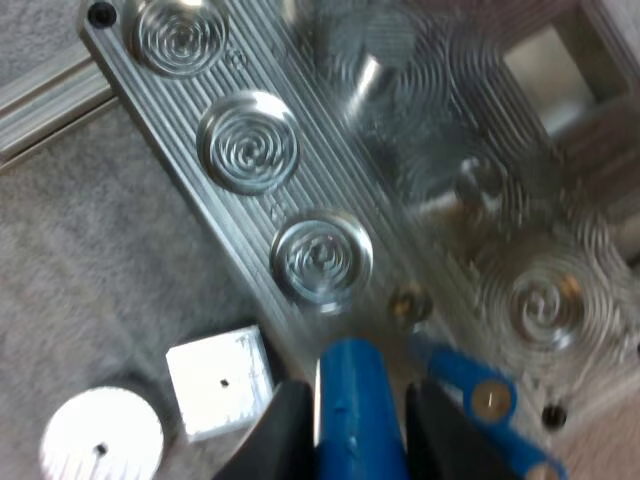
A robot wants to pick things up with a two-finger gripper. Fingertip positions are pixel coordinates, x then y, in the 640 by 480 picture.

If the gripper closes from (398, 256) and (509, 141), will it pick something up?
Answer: Yes

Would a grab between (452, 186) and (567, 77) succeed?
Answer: No

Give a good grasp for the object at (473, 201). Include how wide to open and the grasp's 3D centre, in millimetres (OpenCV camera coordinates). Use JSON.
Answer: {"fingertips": [[435, 147], [468, 246]], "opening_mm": 39, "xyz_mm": [46, -20, 228]}

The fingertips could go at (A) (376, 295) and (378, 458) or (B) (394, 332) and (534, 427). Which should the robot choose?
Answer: B

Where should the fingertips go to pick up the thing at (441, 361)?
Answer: [[435, 420], [492, 333]]

